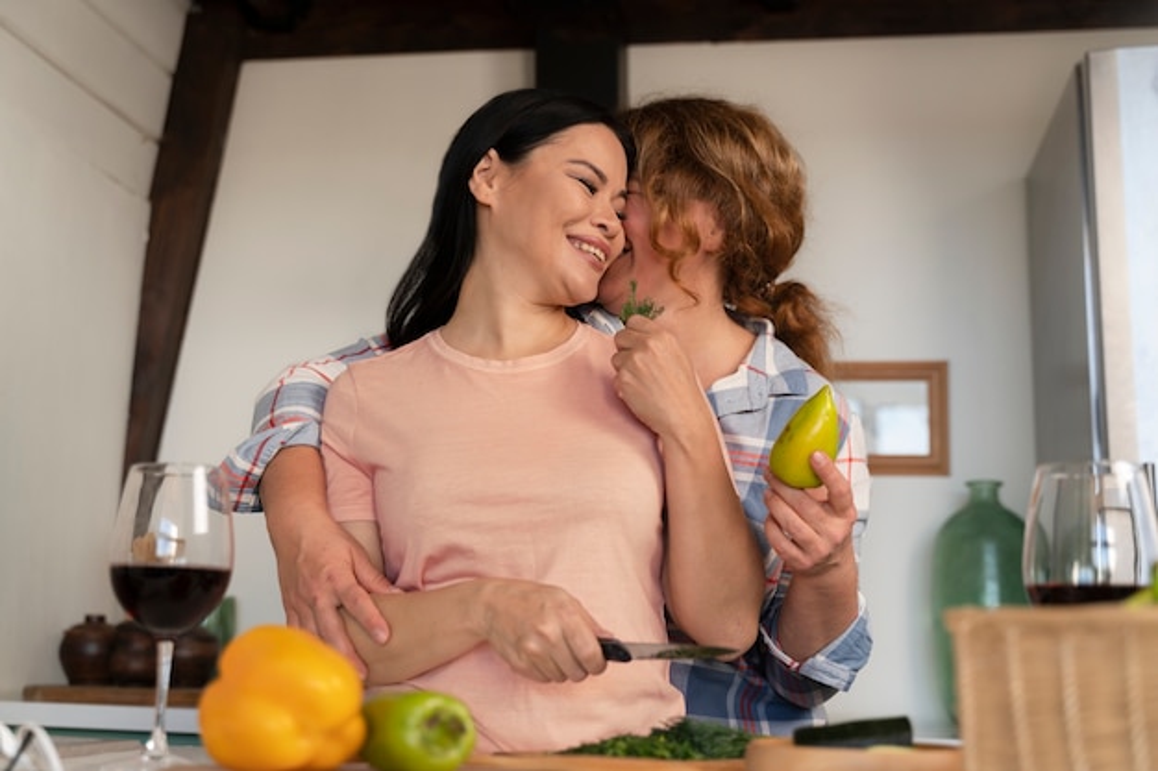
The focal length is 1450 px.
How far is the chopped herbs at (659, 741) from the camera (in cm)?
122.2
